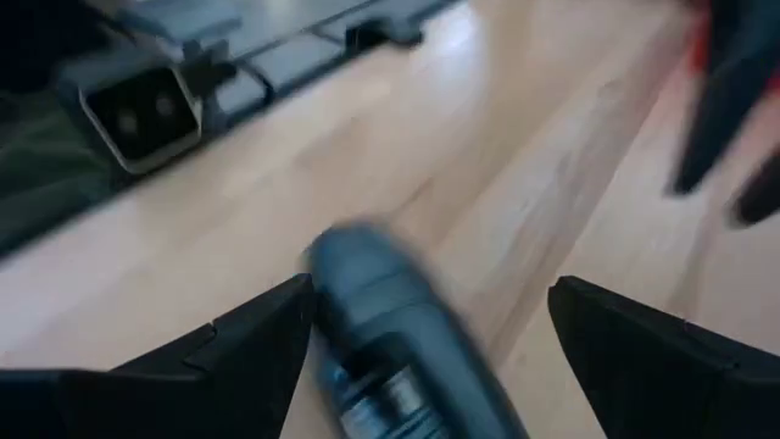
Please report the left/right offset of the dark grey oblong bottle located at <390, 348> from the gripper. 1.1 cm left
